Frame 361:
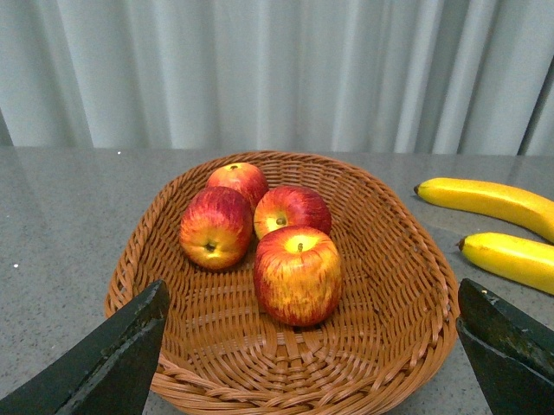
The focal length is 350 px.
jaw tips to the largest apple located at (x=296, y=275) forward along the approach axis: 11 cm
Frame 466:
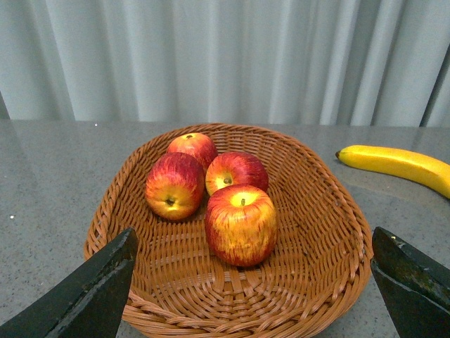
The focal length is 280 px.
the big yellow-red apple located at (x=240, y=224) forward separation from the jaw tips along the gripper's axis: 11 cm
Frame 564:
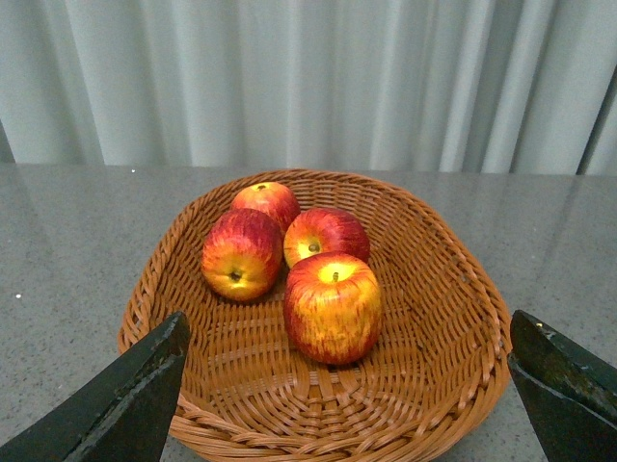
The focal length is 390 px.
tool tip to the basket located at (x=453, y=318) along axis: 12 cm
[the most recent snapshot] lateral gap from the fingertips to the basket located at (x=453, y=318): 9 cm right
